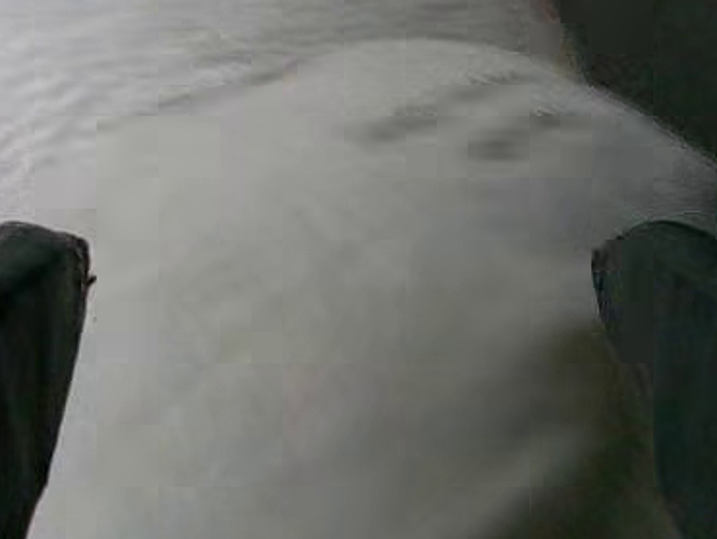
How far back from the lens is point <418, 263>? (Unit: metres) About 0.326 m from the camera.
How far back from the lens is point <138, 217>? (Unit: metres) About 0.343 m from the camera.
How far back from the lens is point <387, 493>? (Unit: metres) About 0.251 m from the camera.
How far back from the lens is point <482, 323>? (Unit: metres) About 0.309 m from the camera.
